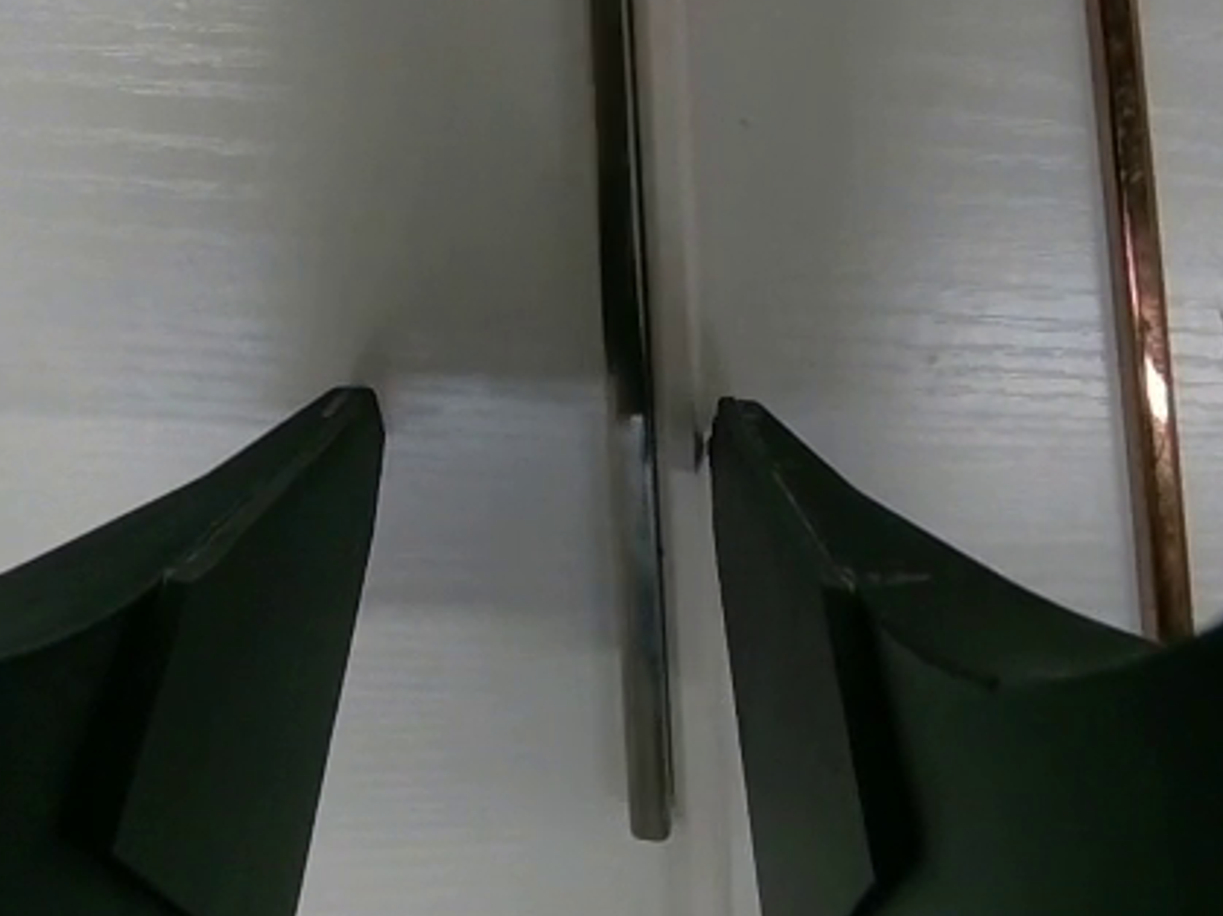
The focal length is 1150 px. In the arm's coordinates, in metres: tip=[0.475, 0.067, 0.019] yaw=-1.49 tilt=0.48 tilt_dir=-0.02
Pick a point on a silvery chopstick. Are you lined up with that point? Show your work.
Silvery chopstick: at (614, 161)
Spot straight below the gripper: (536, 405)
Offset right in the picture ≈ 0.010 m
Offset up in the picture ≈ 0.033 m
Picture right, in the arm's axes = (cos(yaw), sin(yaw)) = (cos(-1.49), sin(-1.49)) = (0.081, -0.997)
Picture up, in the arm's axes = (-sin(yaw), cos(yaw)) = (0.997, 0.081)
Move = offset right × picture right + offset up × picture up = 0.010 × (0.081, -0.997) + 0.033 × (0.997, 0.081) = (0.034, -0.007) m
New position = tip + move = (0.475, 0.067) + (0.034, -0.007) = (0.509, 0.060) m
Length of the move = √(0.034² + (-0.007)²) = 0.035 m
Lined up (within 0.02 m)? 0.035 ≥ 0.02, so no
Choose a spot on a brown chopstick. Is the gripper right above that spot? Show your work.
Brown chopstick: at (1110, 103)
Spot straight below the gripper: (536, 405)
Offset right in the picture ≈ 0.069 m
Offset up in the picture ≈ 0.041 m
Picture right, in the arm's axes = (cos(yaw), sin(yaw)) = (cos(-1.49), sin(-1.49)) = (0.081, -0.997)
Picture up, in the arm's axes = (-sin(yaw), cos(yaw)) = (0.997, 0.081)
Move = offset right × picture right + offset up × picture up = 0.069 × (0.081, -0.997) + 0.041 × (0.997, 0.081) = (0.046, -0.065) m
New position = tip + move = (0.475, 0.067) + (0.046, -0.065) = (0.521, 0.002) m
Length of the move = √(0.046² + (-0.065)²) = 0.080 m
Lined up (within 0.02 m)? 0.080 ≥ 0.02, so no
